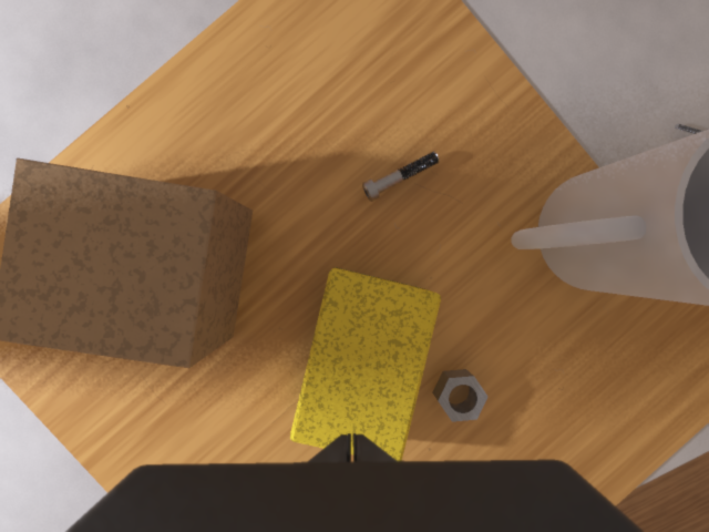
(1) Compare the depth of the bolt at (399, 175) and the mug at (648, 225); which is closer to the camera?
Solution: mug
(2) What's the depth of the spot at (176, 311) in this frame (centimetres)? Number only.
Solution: 15.3
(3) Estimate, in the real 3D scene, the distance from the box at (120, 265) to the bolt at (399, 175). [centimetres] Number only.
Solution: 14.7
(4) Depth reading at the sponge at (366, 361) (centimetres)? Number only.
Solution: 19.1
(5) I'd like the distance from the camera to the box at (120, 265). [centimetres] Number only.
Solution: 15.2
